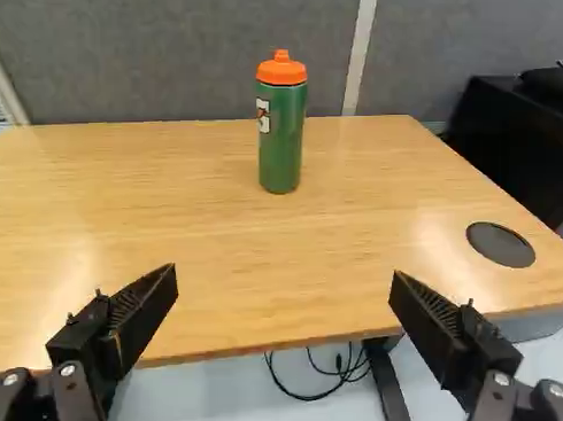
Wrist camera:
The object referred to as the green bottle is roughly 21.6 cm long.
The estimated width of the green bottle is 7.1 cm.
The estimated distance from the grey partition to the green bottle is 42.2 cm.
